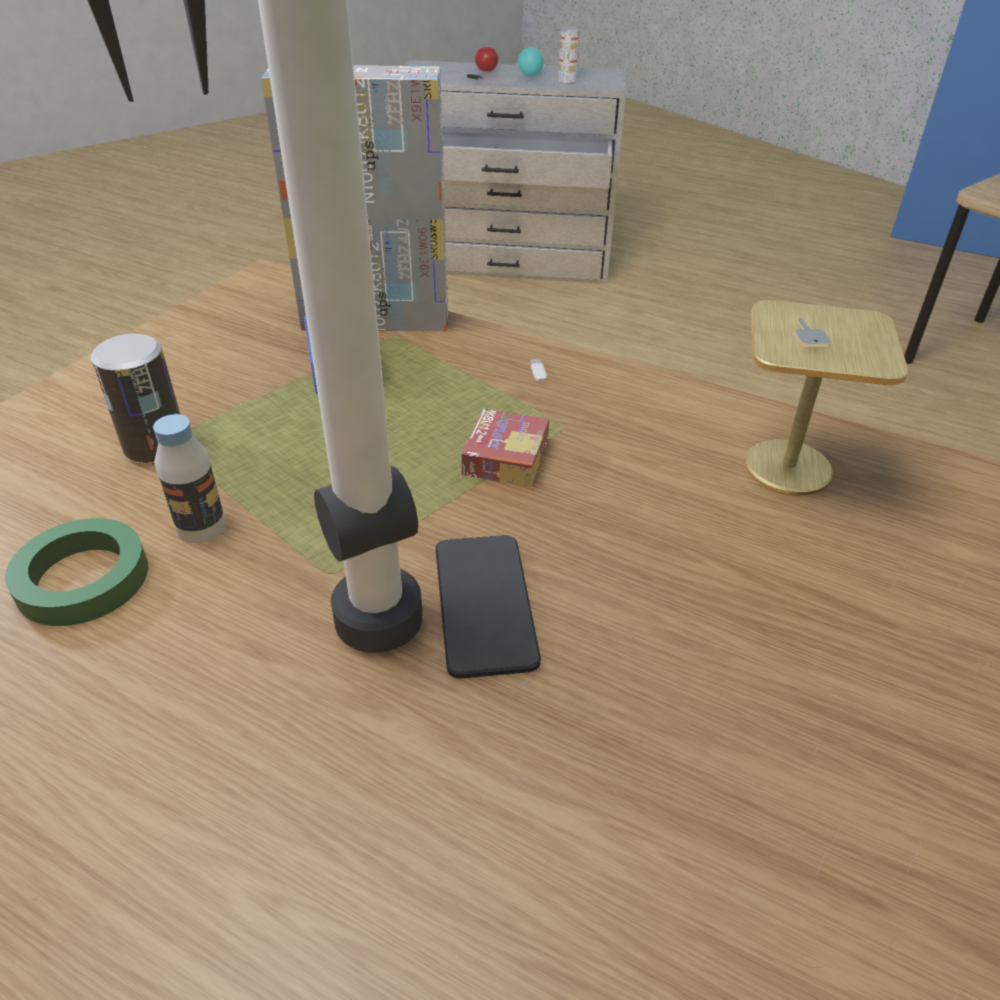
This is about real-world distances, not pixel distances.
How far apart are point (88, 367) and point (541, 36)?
4.281 metres

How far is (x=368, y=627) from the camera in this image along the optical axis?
67.9 cm

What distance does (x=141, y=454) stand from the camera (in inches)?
34.55

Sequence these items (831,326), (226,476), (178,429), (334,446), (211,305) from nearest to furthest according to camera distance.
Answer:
1. (334,446)
2. (178,429)
3. (831,326)
4. (226,476)
5. (211,305)

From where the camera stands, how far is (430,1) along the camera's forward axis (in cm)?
423.1

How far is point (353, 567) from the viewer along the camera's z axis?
659 mm

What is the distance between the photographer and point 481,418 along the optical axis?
0.910 meters

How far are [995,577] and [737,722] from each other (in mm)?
314

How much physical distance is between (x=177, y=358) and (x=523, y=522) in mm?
523

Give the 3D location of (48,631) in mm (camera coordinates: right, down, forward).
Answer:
(-382, 111, 715)

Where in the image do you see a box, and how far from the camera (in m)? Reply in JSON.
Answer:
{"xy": [505, 447], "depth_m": 0.871}

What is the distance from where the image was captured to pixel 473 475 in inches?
34.54

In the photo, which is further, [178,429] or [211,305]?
[211,305]

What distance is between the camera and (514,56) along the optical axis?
15.424 ft

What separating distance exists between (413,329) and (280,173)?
247 millimetres

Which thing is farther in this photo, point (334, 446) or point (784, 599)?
point (784, 599)

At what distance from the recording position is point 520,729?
645mm

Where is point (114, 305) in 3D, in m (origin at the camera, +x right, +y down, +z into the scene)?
(-1.144, -0.577, 2.510)
